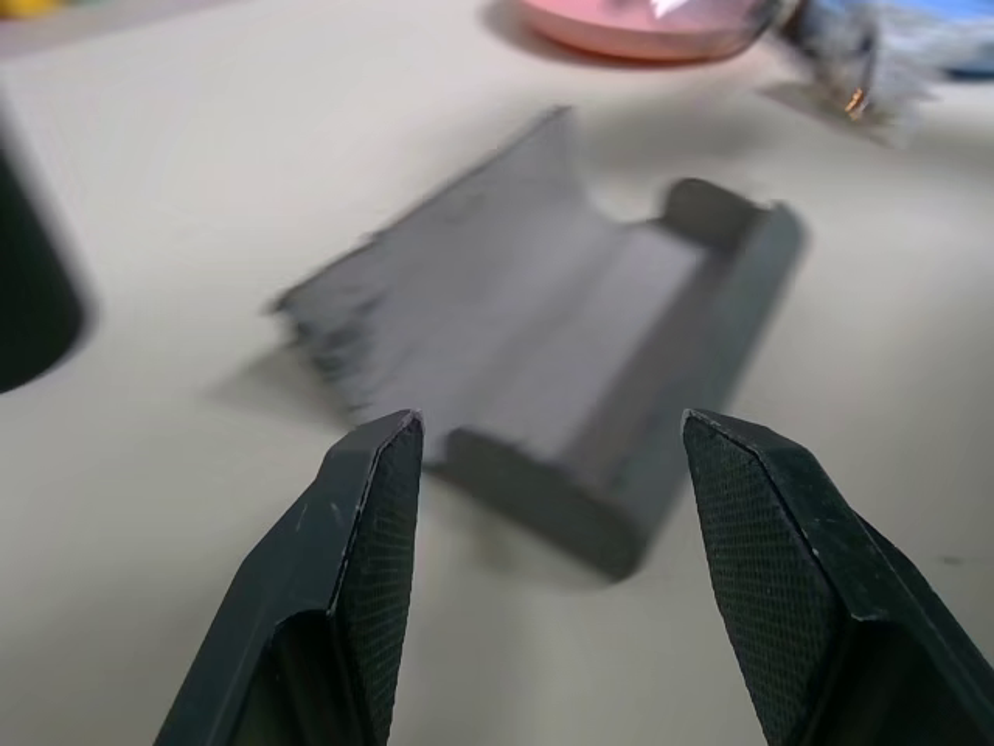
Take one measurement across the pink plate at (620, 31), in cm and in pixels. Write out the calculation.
Actual size ≈ 14.3 cm
Opposite edges: (539, 31), (750, 31)
Size in the image = 750 − 539 = 211 px
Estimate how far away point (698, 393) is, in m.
0.16
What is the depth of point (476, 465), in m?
0.15
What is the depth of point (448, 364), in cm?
19.7
